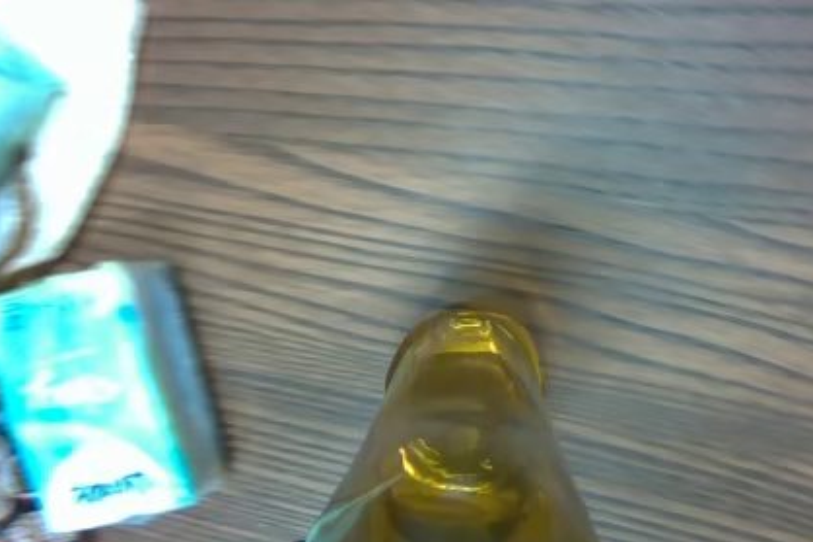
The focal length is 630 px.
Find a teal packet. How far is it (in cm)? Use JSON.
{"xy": [84, 338], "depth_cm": 18.0}
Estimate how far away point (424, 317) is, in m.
0.197
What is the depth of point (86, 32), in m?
0.188
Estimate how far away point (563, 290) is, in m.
0.191
